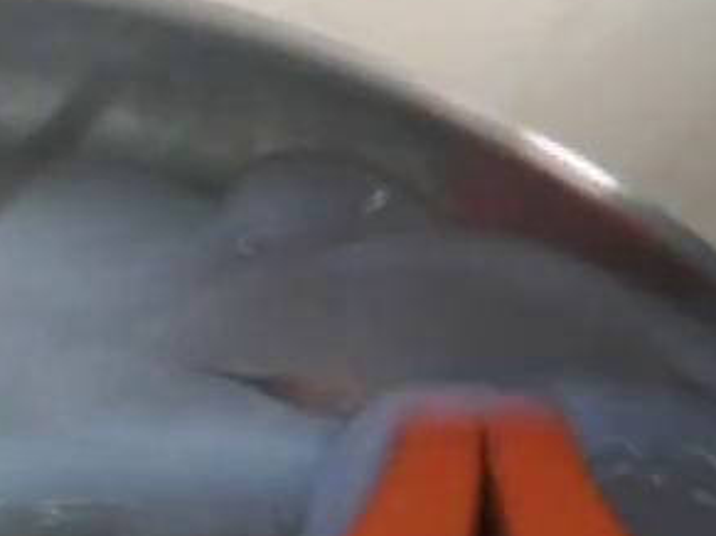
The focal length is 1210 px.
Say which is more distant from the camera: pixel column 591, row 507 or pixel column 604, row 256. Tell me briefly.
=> Pixel column 604, row 256, I'd say.
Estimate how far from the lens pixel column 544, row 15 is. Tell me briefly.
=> Approximately 12.5 cm.
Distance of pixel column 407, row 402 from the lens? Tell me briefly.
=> Roughly 12.3 cm from the viewpoint.
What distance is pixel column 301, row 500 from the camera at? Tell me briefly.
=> That's 12.2 cm.
